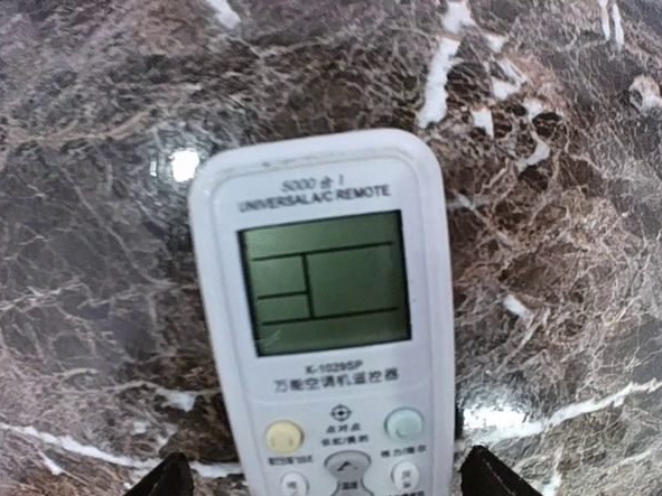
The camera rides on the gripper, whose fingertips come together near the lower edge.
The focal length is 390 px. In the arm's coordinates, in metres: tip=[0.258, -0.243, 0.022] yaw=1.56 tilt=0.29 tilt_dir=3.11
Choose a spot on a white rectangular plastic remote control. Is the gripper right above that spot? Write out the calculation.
White rectangular plastic remote control: at (327, 337)
Going straight down, the gripper lands at: (329, 473)
Gap right in the image ≈ 0.001 m
Gap up in the image ≈ 0.043 m
Image right, in the arm's axes = (cos(yaw), sin(yaw)) = (cos(1.56), sin(1.56)) = (0.011, 1.000)
Image up, in the arm's axes = (-sin(yaw), cos(yaw)) = (-1.000, 0.011)
Move = gap right × image right + gap up × image up = 0.001 × (0.011, 1.000) + 0.043 × (-1.000, 0.011) = (-0.043, 0.001) m
Goal = tip + move = (0.258, -0.243) + (-0.043, 0.001) = (0.215, -0.242) m
Length of the move = √((-0.043)² + 0.001²) = 0.043 m
Lined up (within 0.02 m)? 0.043 ≥ 0.02, so no
